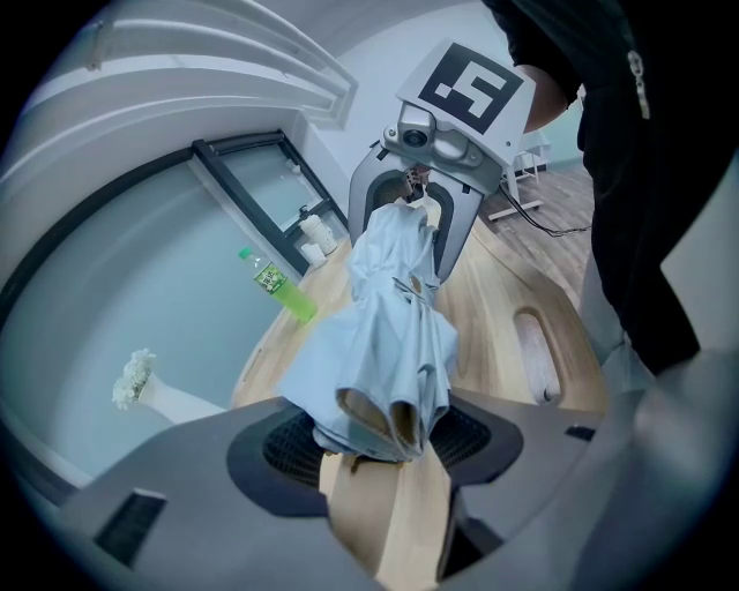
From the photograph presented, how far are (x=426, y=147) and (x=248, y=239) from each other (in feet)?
3.923

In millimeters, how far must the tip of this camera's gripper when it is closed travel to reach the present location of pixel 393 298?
55

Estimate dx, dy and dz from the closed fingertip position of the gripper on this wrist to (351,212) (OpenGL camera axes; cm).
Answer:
(-2.6, 13.6, -4.5)

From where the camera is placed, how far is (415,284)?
12.7 centimetres

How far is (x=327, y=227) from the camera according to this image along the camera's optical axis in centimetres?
77.1

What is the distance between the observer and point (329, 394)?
77mm

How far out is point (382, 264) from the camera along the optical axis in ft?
0.443

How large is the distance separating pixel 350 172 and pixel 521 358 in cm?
196.9

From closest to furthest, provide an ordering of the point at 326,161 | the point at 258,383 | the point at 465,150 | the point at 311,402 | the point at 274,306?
the point at 311,402 → the point at 465,150 → the point at 258,383 → the point at 274,306 → the point at 326,161

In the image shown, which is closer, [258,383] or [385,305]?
[385,305]

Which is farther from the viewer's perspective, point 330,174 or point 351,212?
point 330,174

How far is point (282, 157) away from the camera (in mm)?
1266

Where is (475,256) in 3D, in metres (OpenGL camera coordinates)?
(0.188, 0.079, -0.283)

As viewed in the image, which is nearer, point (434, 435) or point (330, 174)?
point (434, 435)

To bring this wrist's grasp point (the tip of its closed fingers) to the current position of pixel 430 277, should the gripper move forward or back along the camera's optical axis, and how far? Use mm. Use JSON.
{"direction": "forward", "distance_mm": 28}

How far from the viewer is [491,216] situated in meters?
1.431

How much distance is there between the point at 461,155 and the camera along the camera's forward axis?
0.101m

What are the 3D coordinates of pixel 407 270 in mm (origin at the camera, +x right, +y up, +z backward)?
(28, 23, -131)

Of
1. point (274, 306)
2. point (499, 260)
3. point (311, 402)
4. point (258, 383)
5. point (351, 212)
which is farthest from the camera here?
point (274, 306)

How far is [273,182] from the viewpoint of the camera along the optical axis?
3.772ft

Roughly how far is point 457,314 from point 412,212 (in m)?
0.154

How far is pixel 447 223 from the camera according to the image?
0.431 feet

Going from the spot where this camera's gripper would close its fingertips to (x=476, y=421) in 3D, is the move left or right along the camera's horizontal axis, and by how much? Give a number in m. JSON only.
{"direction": "right", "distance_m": 0.038}

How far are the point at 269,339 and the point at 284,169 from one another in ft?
5.165

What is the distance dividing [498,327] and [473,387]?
80 millimetres

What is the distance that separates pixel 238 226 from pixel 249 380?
945 mm

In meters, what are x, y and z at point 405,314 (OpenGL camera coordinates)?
(0.022, -0.009, -0.107)
